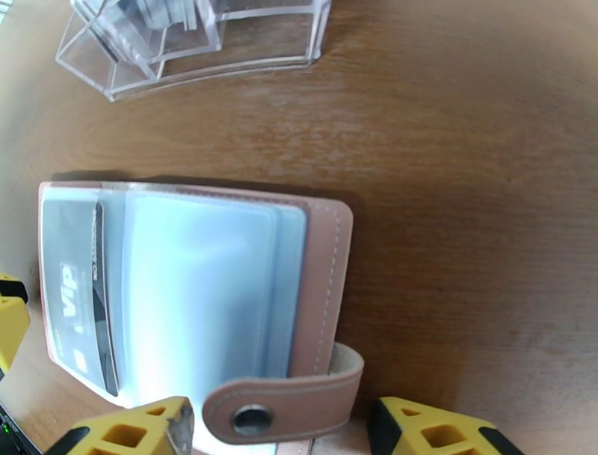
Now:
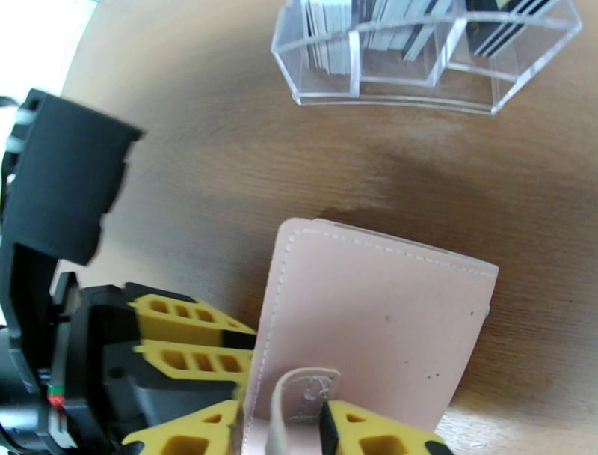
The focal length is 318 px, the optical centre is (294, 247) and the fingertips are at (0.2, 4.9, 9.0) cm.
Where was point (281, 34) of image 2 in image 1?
[63, 36]
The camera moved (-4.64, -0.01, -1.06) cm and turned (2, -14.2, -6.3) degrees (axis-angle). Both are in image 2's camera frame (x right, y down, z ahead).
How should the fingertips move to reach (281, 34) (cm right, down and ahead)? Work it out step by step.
Same point in image 1: (63, 36)
Lens distortion: too large to triangulate
Depth ≈ 9.1 cm
Right of the camera ≈ -0.4 cm
Down from the camera ≈ -7.4 cm
From the fingertips = (right, down, depth) − fingertips = (-0.4, -7.4, 9.1) − (0.2, 4.9, 9.0) = (-0.6, -12.3, 0.1) cm
Would closing now pinch that exact spot? no
